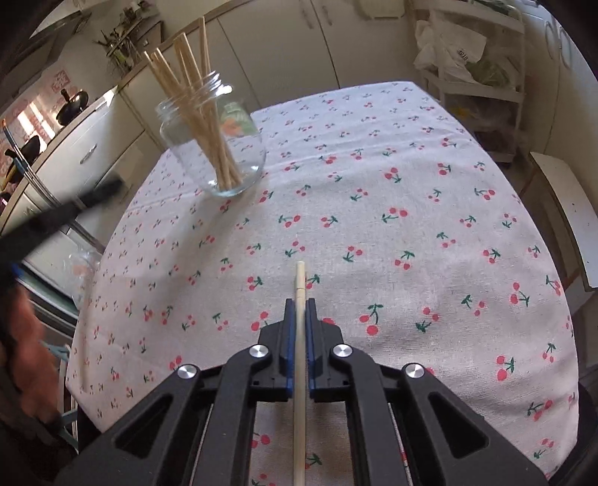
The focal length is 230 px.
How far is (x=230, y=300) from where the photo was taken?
15.3cm

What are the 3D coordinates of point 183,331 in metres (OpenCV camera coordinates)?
(-0.088, 0.061, 0.149)

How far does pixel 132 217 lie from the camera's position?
287 millimetres

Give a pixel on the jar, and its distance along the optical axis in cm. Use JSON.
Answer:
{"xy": [213, 138], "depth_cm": 18.0}

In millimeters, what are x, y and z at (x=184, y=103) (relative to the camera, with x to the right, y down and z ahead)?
(-96, -121, 143)

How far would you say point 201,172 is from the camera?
20.2 centimetres

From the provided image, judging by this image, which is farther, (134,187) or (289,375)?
(134,187)

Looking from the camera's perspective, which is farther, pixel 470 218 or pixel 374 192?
pixel 374 192

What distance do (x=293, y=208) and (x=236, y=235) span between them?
2.09 inches

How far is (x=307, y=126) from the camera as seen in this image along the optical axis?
0.26m

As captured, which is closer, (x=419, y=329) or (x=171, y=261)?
(x=419, y=329)

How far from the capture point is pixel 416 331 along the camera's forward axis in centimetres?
10.3

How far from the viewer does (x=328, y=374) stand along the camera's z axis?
7.1 centimetres

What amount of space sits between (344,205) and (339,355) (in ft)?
0.39

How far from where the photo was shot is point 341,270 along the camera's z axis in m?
0.14

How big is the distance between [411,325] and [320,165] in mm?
159

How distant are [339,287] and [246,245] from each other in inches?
3.29

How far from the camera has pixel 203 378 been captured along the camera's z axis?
0.226 feet
